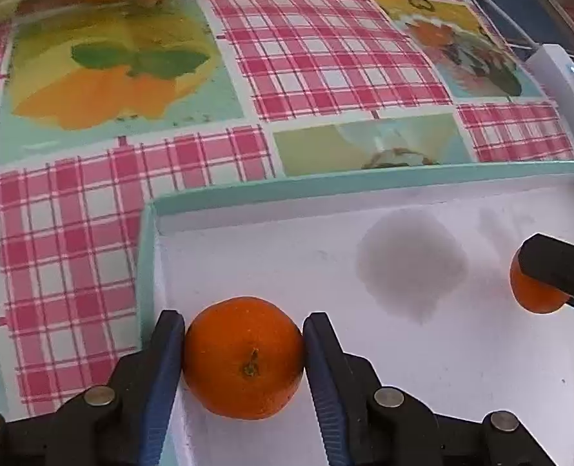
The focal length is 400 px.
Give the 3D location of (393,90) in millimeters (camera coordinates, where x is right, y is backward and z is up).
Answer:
(61, -206, 78)

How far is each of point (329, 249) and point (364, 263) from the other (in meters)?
0.017

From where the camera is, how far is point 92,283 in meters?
0.138

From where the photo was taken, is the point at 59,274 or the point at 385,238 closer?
the point at 59,274

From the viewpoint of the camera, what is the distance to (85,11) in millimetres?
181

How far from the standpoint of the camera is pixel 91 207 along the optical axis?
5.68 inches

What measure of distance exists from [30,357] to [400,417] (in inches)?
5.11

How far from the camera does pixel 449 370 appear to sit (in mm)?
161

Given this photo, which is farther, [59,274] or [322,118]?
[322,118]

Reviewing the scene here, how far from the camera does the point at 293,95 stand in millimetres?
185

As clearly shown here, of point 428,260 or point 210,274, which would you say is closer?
point 210,274

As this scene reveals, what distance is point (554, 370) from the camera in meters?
0.177

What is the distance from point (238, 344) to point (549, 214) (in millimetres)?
217

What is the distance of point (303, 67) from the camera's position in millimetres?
195

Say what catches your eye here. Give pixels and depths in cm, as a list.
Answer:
- tangerine (242, 357): 10.3 cm
- white tray (458, 354): 16.5 cm
- pink checked tablecloth (297, 41): 20.3 cm

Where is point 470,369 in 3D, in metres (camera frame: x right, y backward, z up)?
(0.087, -0.164, -0.064)

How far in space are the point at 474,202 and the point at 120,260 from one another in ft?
0.579

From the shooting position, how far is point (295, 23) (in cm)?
21.2
